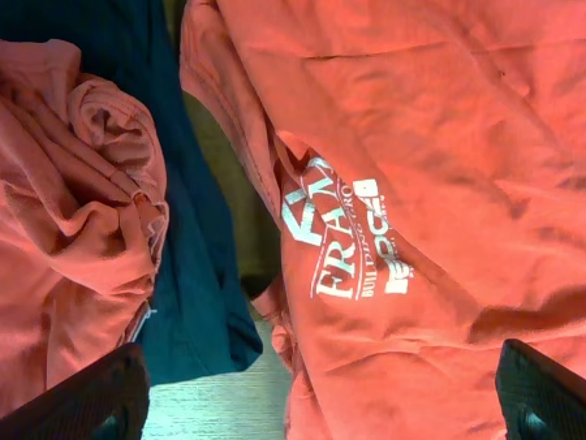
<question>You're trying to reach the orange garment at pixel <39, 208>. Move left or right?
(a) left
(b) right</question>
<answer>a</answer>
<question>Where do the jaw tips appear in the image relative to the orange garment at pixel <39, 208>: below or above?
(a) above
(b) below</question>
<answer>b</answer>
